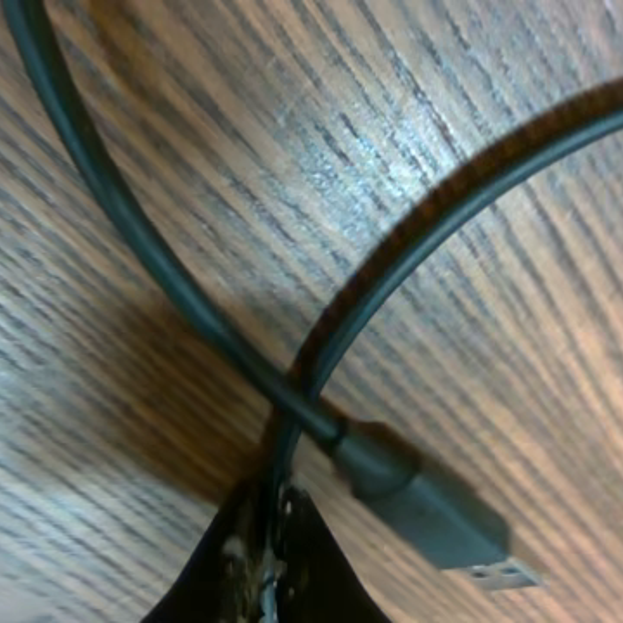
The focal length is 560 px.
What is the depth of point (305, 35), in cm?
7.2
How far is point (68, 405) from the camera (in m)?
0.085
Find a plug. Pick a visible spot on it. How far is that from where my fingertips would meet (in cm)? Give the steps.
Where the fingertips would meet: pixel (269, 512), depth ≈ 9.5 cm
Plug: pixel (417, 495), depth ≈ 9.4 cm
Ahead = object depth - fingertip depth = 9.4 - 9.5 = -0.1 cm
Right of the fingertips ≈ 2.5 cm
Down from the fingertips ≈ -0.3 cm
Distance = √(ahead² + right² + down²) = √((-0.1)² + 2.5² + (-0.3)²) = 2.5 cm
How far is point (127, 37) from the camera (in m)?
0.069
